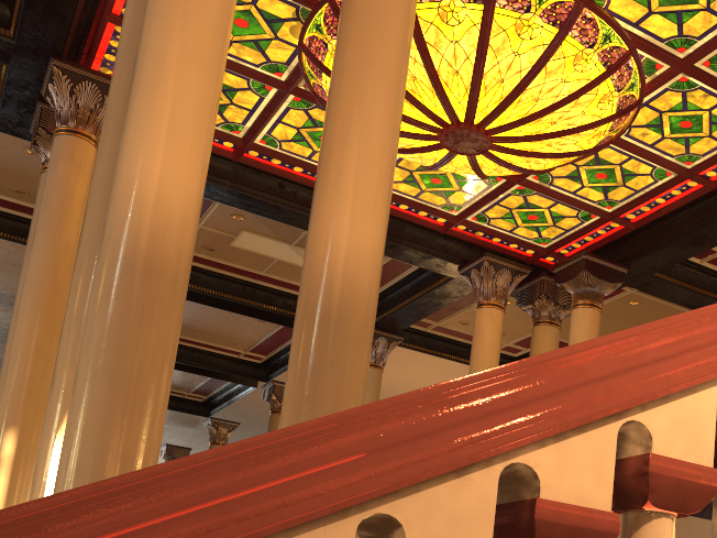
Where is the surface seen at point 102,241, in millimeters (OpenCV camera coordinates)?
(-994, -84, 4079)

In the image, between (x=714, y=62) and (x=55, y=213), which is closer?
(x=714, y=62)

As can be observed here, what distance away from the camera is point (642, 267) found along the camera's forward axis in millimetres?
11139

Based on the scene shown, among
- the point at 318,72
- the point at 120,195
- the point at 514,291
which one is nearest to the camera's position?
the point at 120,195

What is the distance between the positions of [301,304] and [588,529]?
353cm

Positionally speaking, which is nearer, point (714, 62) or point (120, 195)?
point (120, 195)

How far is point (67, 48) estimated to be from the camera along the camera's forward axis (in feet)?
29.8

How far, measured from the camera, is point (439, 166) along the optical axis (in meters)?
9.27

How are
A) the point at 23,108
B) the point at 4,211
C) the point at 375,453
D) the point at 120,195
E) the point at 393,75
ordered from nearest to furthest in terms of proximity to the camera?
the point at 375,453
the point at 120,195
the point at 393,75
the point at 23,108
the point at 4,211

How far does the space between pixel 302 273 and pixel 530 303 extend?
775 centimetres

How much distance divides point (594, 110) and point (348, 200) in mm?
4523

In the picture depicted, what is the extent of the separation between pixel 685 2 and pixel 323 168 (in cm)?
419

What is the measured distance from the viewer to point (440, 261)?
11.9 meters

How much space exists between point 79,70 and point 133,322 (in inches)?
228

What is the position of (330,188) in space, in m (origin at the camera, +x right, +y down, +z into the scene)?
(-0.12, -0.34, 4.49)

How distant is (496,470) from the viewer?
0.83 m

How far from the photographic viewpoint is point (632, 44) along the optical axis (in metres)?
7.88

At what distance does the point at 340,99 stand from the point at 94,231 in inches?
51.2

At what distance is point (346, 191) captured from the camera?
175 inches

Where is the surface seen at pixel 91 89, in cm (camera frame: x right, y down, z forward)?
(-226, -145, 920)

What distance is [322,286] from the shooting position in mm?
4297

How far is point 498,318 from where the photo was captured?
11400 millimetres

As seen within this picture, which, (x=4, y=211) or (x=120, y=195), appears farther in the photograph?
(x=4, y=211)
